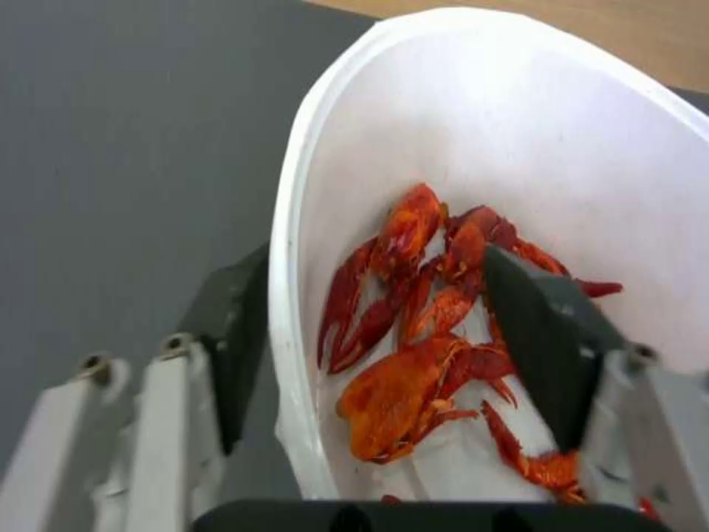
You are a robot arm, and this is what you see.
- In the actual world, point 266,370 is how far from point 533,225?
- 6.2 in.
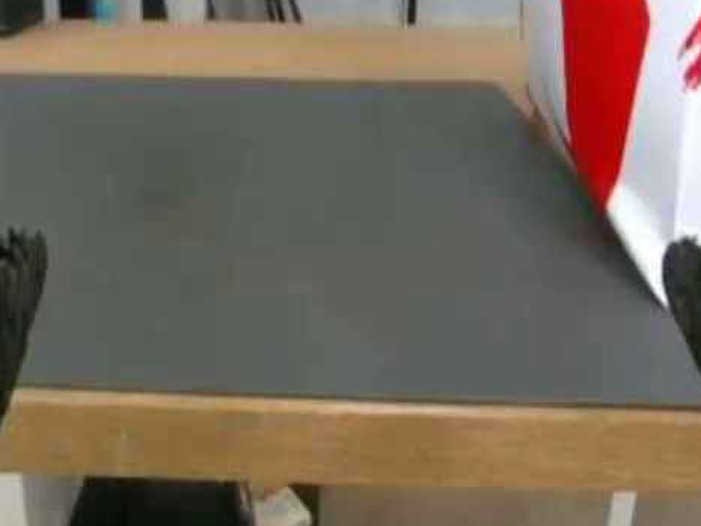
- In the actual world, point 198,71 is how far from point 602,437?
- 18.6 in.
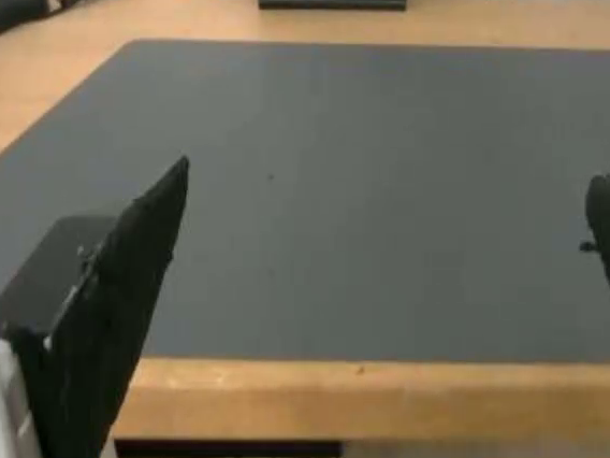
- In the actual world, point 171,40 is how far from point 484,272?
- 17.4 in.
